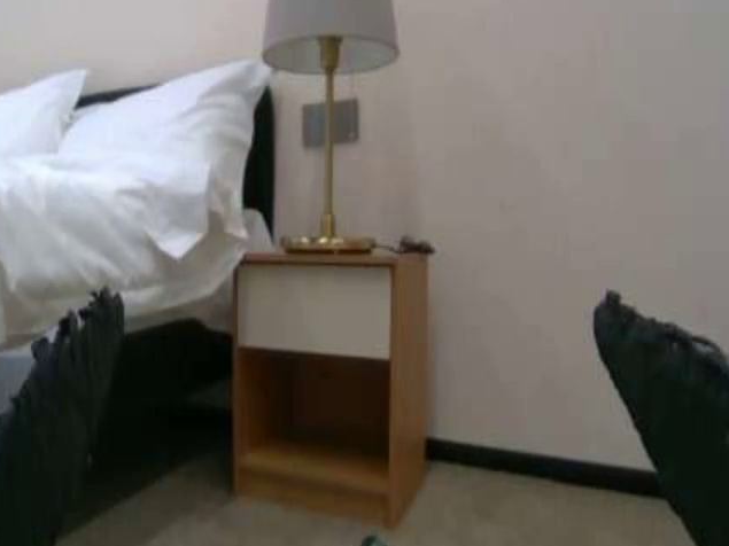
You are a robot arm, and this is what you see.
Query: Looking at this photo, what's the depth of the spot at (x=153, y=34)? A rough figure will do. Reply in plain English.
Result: Seen from the camera, the spot at (x=153, y=34) lies at a depth of 1.8m.
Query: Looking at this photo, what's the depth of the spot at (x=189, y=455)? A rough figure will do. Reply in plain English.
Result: Seen from the camera, the spot at (x=189, y=455) lies at a depth of 1.5m.
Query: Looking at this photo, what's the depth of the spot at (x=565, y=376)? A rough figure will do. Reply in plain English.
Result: Seen from the camera, the spot at (x=565, y=376) lies at a depth of 1.4m.
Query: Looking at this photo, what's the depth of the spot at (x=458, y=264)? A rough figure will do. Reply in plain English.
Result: Seen from the camera, the spot at (x=458, y=264) lies at a depth of 1.5m.
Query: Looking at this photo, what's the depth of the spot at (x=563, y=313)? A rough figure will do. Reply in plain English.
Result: Seen from the camera, the spot at (x=563, y=313) lies at a depth of 1.4m.
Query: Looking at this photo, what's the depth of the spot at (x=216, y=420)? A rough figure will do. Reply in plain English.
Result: Seen from the camera, the spot at (x=216, y=420) lies at a depth of 1.7m.
